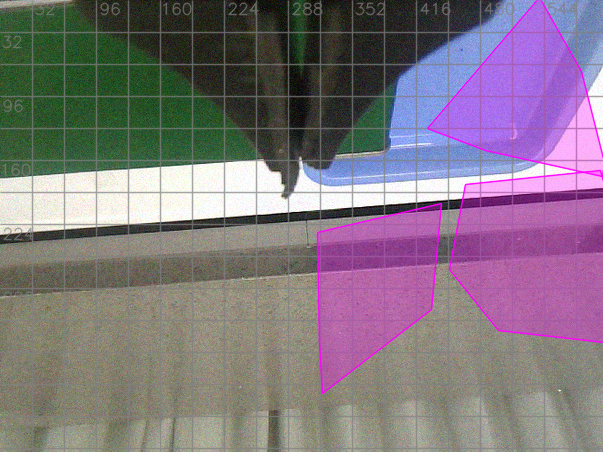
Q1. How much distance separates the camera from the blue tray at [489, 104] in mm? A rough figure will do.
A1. 473mm

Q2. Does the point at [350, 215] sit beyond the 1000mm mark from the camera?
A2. no

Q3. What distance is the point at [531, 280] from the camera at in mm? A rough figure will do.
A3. 599mm

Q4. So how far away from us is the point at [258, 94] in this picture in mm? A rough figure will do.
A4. 77mm

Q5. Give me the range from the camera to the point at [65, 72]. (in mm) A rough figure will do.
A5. 338mm

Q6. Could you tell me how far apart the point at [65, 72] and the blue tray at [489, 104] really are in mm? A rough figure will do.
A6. 387mm

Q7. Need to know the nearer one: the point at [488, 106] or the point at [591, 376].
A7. the point at [488, 106]

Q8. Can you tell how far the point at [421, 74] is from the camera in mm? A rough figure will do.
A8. 435mm

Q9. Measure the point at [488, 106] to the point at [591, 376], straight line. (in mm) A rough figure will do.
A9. 813mm

